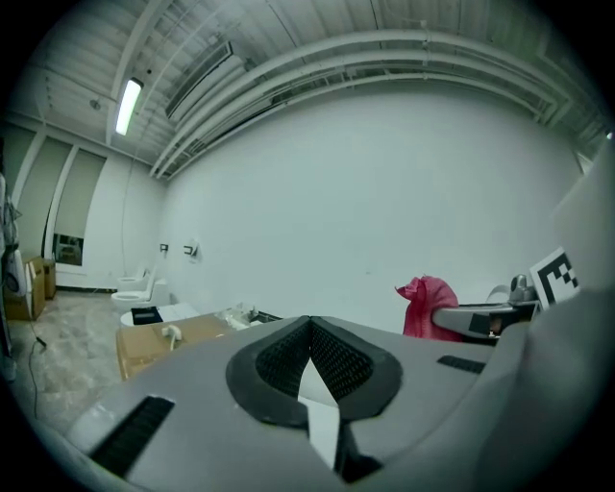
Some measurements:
[request] The pink cloth located at 428,307 and the spot at pixel 426,283: distance?
a: 3 centimetres
b: 6 centimetres
[reply] a: 3 centimetres
[request] distance camera the spot at pixel 392,159
a: 112 centimetres
b: 73 centimetres
[reply] b: 73 centimetres
[request] Give me the direct distance from the spot at pixel 387,262 to the spot at pixel 392,159.
a: 96 centimetres
b: 62 centimetres
c: 148 centimetres
d: 40 centimetres
[reply] b: 62 centimetres
[request] Report the depth value at the spot at pixel 334,269.
a: 165 centimetres
b: 79 centimetres
c: 55 centimetres
d: 114 centimetres
[reply] b: 79 centimetres
[request] What depth does the camera see the spot at pixel 287,377 at?
a: 4 centimetres
b: 2 centimetres
c: 7 centimetres
[reply] c: 7 centimetres
[request] How do the spot at pixel 210,248 and the spot at pixel 426,283 compare, which is closer to the camera?
a: the spot at pixel 426,283
b: the spot at pixel 210,248
[reply] a: the spot at pixel 426,283
